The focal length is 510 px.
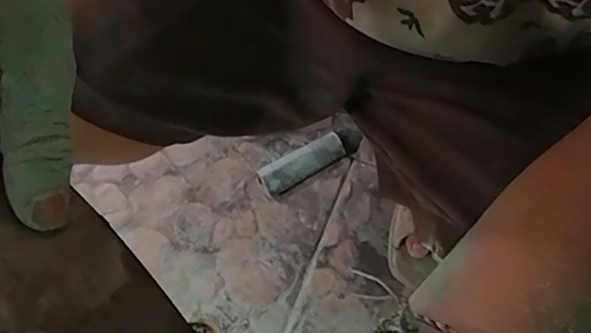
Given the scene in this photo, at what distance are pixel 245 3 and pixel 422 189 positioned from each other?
197 mm

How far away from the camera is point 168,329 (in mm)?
194

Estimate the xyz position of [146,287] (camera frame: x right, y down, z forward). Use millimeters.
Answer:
(-59, 48, 200)

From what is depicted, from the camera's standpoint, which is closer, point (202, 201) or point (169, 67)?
point (169, 67)

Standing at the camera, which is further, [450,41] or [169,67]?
[169,67]

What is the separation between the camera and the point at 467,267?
0.208 meters

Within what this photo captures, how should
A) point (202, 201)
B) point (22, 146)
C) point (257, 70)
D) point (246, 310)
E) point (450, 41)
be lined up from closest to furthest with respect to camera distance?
point (22, 146) < point (450, 41) < point (257, 70) < point (246, 310) < point (202, 201)

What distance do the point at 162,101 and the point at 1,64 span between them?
22.5cm

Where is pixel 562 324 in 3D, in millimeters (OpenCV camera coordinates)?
(97, 57, 183)

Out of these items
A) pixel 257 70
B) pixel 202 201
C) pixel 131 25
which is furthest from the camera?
pixel 202 201

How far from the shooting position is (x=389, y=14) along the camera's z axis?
0.324 metres

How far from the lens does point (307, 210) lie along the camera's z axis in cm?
63.5

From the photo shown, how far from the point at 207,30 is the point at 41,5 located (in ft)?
0.719

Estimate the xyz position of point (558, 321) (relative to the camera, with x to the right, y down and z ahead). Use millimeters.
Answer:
(96, 56, 183)

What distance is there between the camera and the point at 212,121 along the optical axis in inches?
16.57

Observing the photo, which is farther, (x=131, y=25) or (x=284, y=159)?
(x=284, y=159)

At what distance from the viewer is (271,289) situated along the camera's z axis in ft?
1.944

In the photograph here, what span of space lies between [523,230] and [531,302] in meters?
0.035

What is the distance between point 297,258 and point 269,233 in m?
0.046

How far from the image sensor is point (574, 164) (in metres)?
0.239

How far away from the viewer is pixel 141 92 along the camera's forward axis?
37.7 centimetres

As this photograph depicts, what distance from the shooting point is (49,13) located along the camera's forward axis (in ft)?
0.586

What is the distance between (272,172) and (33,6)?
47.7 cm
